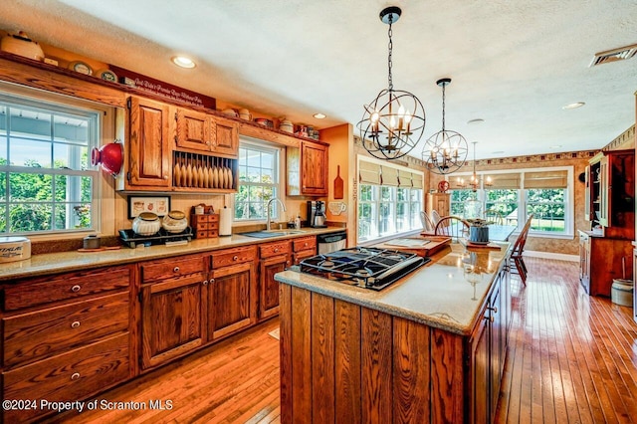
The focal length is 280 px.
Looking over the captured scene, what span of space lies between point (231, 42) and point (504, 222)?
287 inches

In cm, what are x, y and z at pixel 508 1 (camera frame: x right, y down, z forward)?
(111, -123, 163)

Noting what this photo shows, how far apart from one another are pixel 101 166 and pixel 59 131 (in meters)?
0.38

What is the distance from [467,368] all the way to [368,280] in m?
0.47

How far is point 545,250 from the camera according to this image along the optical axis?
6438mm

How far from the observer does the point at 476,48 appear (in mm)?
2121

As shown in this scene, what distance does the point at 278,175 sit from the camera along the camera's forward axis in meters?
3.91

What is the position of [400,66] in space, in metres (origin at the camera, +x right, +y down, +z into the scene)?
(0.71, -1.26, 2.41)

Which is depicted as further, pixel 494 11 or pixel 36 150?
pixel 36 150

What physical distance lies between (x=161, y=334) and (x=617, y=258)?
5.41m

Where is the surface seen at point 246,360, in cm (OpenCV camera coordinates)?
(-60, 123, 231)

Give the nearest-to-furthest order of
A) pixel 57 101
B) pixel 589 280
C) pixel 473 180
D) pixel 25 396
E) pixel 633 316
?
pixel 25 396, pixel 57 101, pixel 633 316, pixel 589 280, pixel 473 180

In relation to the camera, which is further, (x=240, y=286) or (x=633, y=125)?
(x=633, y=125)

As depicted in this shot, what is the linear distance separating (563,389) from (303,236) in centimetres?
254

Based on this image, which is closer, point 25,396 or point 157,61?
point 25,396

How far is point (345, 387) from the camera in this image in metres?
1.23

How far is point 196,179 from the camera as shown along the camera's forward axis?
109 inches

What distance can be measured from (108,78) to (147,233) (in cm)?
130

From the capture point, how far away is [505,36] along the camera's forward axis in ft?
6.43

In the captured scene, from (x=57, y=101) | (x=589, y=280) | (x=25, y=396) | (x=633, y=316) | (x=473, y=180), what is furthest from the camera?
(x=473, y=180)

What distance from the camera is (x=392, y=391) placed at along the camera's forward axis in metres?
1.09

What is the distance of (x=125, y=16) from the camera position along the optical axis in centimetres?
179

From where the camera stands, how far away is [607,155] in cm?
360
